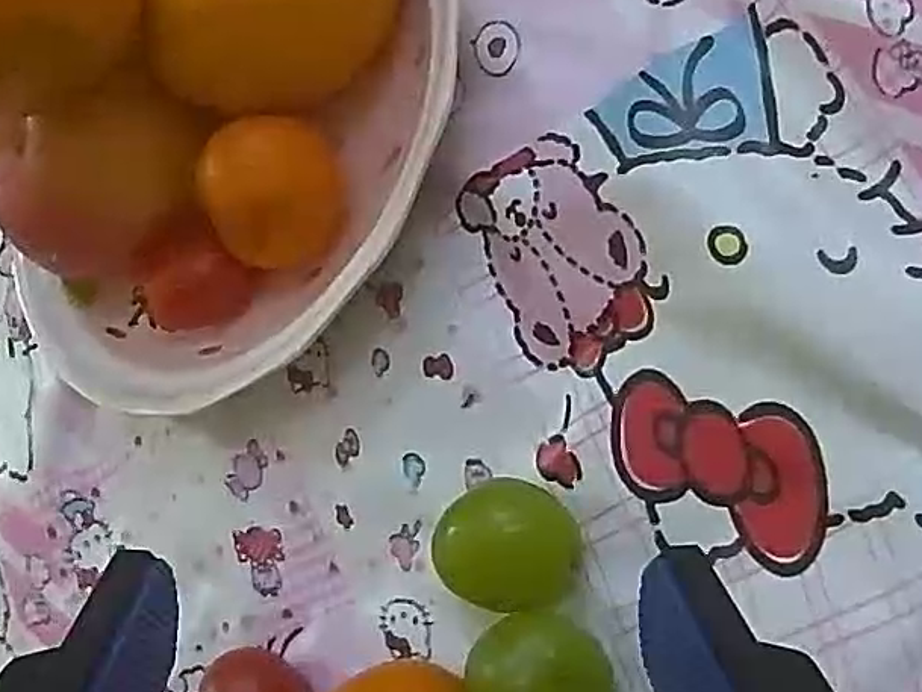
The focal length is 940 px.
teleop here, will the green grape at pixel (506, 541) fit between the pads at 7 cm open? yes
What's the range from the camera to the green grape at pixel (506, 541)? around 20.7 cm
